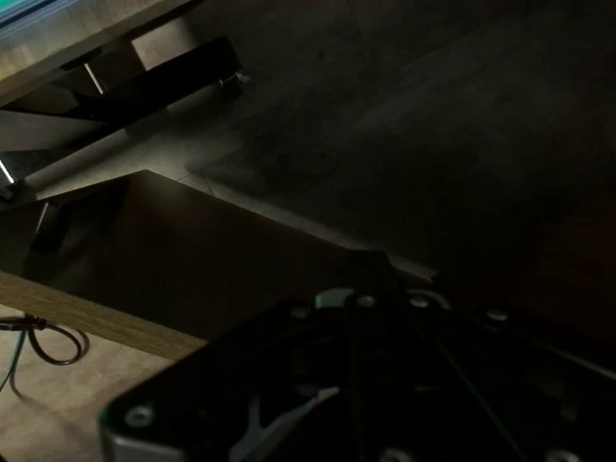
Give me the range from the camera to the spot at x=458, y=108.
112.1cm.
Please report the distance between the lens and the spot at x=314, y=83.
105.5cm.
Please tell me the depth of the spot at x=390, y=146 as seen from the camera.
111.4cm.
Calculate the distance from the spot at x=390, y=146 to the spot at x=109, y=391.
89.9cm.
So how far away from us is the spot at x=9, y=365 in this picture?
107.0cm.
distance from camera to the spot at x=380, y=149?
111.2cm.
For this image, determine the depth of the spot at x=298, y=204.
110.7cm.
